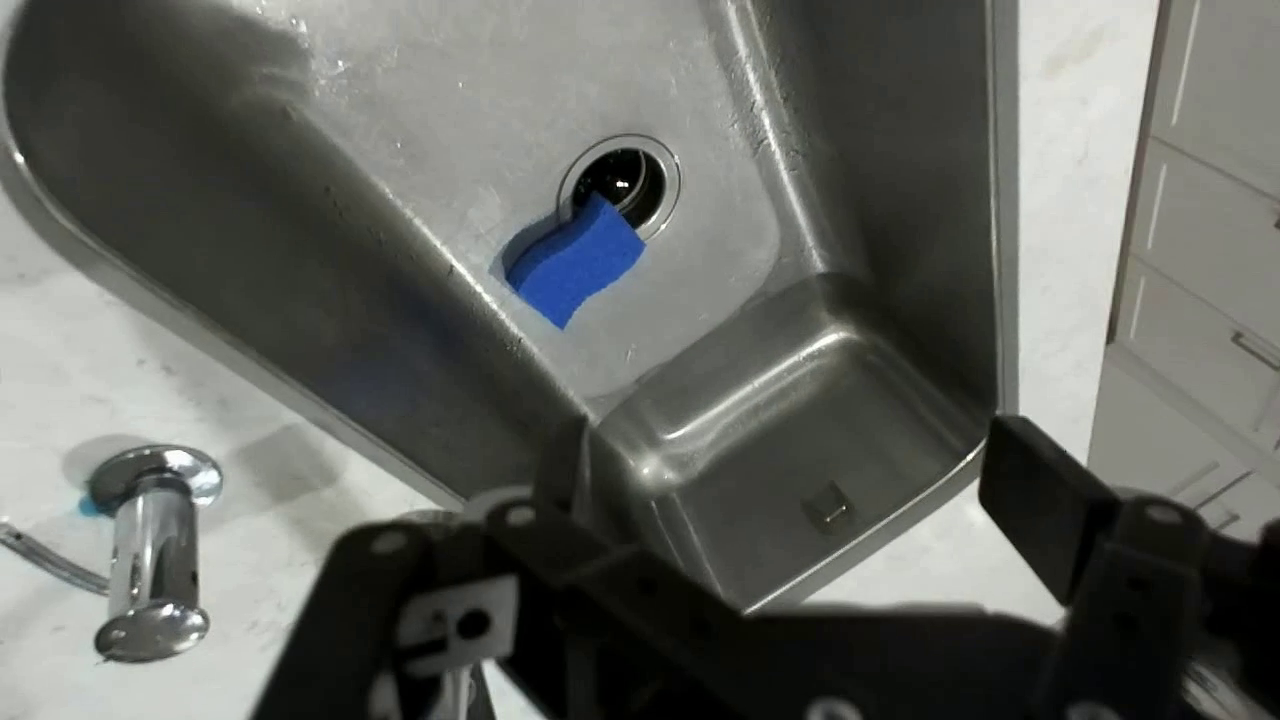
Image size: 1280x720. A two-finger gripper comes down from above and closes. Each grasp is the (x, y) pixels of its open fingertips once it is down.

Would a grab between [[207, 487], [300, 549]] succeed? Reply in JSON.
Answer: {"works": false, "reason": "misses"}

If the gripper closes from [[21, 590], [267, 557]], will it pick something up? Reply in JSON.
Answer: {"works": true}

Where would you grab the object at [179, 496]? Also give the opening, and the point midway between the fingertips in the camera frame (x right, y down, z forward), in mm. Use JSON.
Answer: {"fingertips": [[63, 590], [235, 569]], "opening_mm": 60, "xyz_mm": [-204, 91, 306]}

